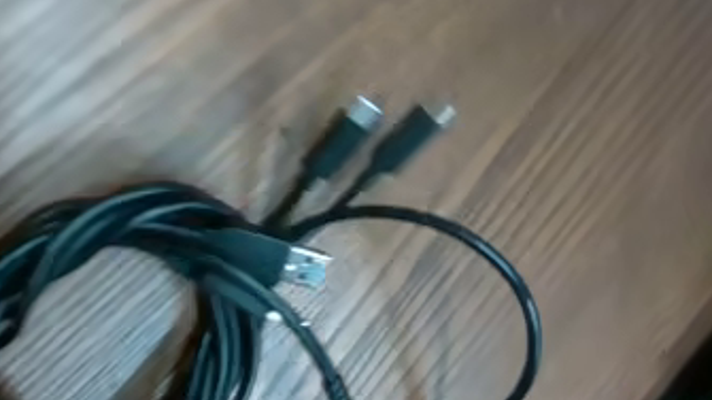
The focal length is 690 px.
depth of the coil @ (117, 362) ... 227 millimetres
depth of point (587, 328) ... 359 millimetres
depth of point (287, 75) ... 242 millimetres
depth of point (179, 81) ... 221 millimetres
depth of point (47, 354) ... 213 millimetres
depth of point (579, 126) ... 326 millimetres
